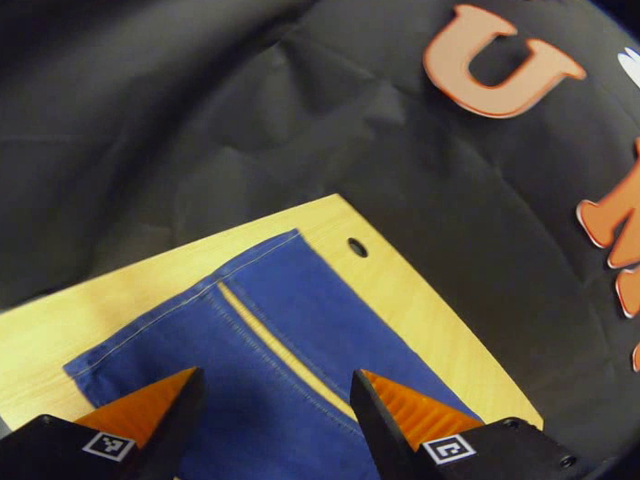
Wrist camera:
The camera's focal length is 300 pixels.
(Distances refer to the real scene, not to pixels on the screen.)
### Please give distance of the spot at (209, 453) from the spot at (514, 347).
0.830 meters.

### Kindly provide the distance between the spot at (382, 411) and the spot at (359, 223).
0.674 meters.

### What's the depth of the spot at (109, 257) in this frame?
0.873 meters.

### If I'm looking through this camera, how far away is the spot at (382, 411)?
0.098 meters.

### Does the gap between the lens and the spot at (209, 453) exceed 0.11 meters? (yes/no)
Yes.

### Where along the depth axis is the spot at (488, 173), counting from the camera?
0.542 meters.

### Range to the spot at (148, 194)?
0.788 meters.

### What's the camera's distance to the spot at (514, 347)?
0.664 meters.

